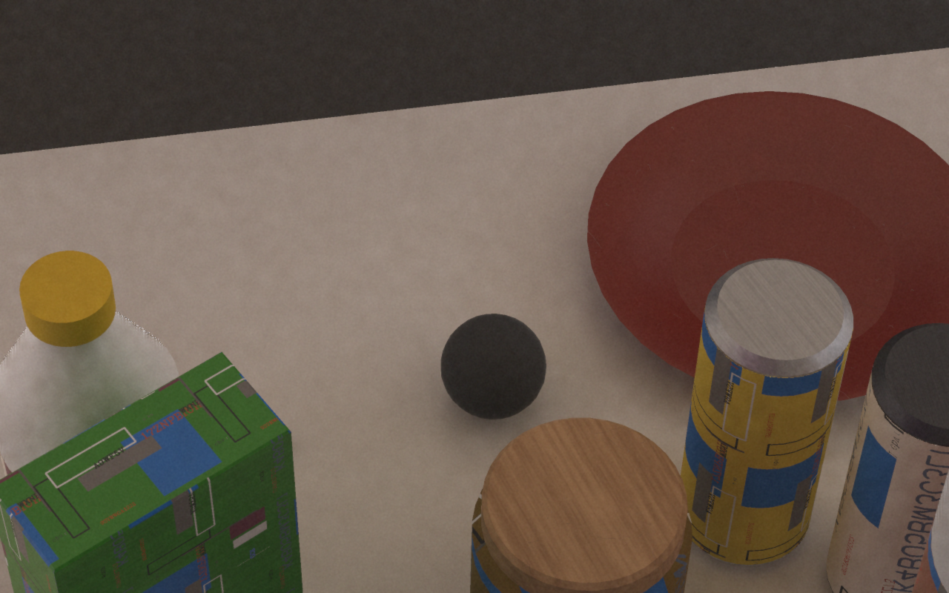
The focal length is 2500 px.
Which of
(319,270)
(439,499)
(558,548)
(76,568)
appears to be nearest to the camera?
(76,568)

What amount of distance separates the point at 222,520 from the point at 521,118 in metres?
0.364

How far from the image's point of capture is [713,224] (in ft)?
3.550

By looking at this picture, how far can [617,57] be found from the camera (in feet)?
5.402

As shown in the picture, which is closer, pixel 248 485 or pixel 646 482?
pixel 248 485

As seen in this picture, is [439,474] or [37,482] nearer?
[37,482]

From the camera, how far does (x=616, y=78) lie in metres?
1.663

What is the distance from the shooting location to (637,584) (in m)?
0.871

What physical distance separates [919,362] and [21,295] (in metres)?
0.310

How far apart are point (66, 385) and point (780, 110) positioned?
0.402 metres

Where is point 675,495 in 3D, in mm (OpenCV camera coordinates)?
(71, 71, 887)

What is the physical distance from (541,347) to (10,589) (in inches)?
9.06

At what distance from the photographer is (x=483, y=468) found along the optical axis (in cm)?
100.7

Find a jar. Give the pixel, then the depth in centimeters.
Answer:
[581,514], 88.2 centimeters

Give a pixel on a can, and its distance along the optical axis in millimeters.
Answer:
[763, 408], 893 millimeters

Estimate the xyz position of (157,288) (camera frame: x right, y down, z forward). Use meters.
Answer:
(-0.134, -0.003, 1.061)

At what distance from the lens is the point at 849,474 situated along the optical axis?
922 mm

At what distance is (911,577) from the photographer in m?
0.928

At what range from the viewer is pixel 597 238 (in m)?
1.055
